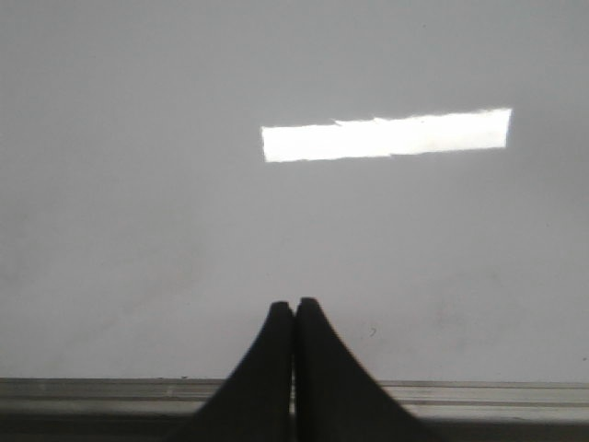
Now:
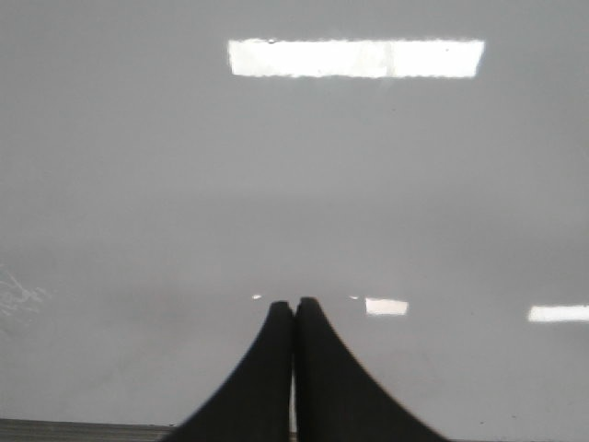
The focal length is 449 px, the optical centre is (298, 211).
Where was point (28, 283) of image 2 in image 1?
[33, 222]
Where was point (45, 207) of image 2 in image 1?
[58, 145]
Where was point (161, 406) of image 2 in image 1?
[172, 354]
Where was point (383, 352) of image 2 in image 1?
[438, 275]
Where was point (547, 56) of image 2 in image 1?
out of view
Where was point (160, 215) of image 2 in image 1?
[176, 142]
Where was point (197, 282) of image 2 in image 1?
[215, 208]
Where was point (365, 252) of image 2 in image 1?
[405, 164]
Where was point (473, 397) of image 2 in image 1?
[563, 325]
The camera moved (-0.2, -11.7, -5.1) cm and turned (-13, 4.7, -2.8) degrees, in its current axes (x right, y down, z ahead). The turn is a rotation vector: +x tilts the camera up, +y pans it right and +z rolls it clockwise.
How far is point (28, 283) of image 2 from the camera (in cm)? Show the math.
In image 1: (33, 222)
Lens distortion: small
Without the rotation = (33, 222) rotated by (13, -4.7, 2.8) degrees = (-25, 101)
Parallax in y = 101 - 283 = -182 px
Pixels from centre = 101 - 211 = -110 px
Depth = (focal length * move down - pixels from centre * move ahead) / parallax = (449 * (-11.7) - (-110) * (-5.1)) / (-182) = (-5253.3 - 561) / (-182) = -5814.3 / (-182) = 31.9 cm
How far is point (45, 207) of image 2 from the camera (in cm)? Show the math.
In image 1: (58, 145)
Lens distortion: small
Without the rotation = (58, 145) rotated by (13, -4.7, 2.8) degrees = (-4, 14)
Parallax in y = 14 - 207 = -193 px
Pixels from centre = 14 - 211 = -197 px
Depth = (focal length * move down - pixels from centre * move ahead) / parallax = (449 * (-11.7) - (-197) * (-5.1)) / (-193) = (-5253.3 - 1004.7) / (-193) = -6258 / (-193) = 32.4 cm
